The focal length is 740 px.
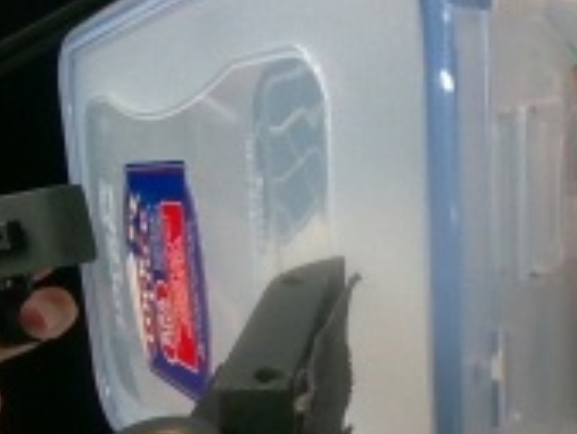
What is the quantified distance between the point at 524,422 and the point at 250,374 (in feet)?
0.12

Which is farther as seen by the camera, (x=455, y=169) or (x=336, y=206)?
(x=336, y=206)

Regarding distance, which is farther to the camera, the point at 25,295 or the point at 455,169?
the point at 25,295

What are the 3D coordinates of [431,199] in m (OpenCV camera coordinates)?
(0.017, -0.002, 0.085)

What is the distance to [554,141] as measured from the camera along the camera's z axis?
8.7 cm

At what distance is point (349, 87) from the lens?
4.11 inches

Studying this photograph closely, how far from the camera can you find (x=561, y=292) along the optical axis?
91 millimetres

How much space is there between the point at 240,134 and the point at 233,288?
37mm

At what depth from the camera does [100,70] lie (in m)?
0.23

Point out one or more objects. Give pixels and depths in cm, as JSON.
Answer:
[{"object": "container", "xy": [274, 104], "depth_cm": 13.5}]

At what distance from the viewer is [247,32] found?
0.469 ft

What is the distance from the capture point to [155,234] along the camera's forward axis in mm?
211

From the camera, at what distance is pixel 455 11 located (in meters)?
0.08

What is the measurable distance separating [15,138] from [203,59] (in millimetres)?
1048

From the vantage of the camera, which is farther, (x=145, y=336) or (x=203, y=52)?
(x=145, y=336)

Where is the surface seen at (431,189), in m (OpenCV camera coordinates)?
(0.017, -0.003, 0.085)

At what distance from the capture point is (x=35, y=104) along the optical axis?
1143 mm

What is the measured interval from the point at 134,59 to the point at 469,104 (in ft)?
0.46
